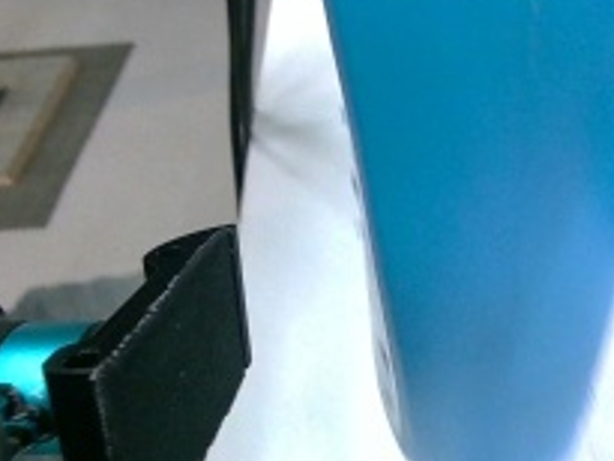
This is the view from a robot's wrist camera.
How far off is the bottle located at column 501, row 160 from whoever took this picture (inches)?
The depth is 3.1 in.
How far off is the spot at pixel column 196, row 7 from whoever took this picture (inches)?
The depth is 82.2 in.
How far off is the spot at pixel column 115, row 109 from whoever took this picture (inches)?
The depth is 70.3 in.
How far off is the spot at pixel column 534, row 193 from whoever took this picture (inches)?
The depth is 3.2 in.
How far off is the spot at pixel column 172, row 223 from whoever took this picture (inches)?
The depth is 57.0 in.
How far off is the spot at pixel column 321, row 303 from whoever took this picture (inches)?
The depth is 11.2 in.
